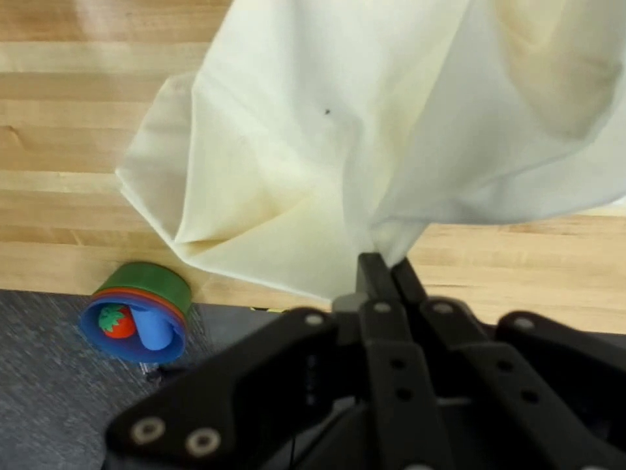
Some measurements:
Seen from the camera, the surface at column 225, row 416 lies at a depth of 87 mm.
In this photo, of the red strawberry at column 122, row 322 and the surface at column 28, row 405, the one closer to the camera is the red strawberry at column 122, row 322.
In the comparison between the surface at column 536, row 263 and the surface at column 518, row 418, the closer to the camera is the surface at column 518, row 418.
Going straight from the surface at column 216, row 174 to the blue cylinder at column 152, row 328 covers 359 mm.
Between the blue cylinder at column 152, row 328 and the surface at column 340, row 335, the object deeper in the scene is the blue cylinder at column 152, row 328.
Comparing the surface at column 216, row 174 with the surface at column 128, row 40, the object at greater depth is the surface at column 128, row 40.
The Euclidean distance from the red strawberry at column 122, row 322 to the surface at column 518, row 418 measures 521 mm.
